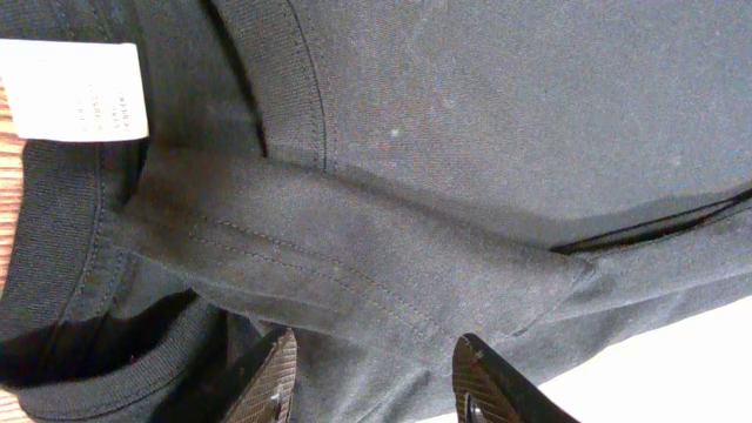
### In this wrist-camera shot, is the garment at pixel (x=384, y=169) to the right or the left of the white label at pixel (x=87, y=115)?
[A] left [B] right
B

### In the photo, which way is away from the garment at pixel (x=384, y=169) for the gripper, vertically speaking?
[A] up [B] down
B

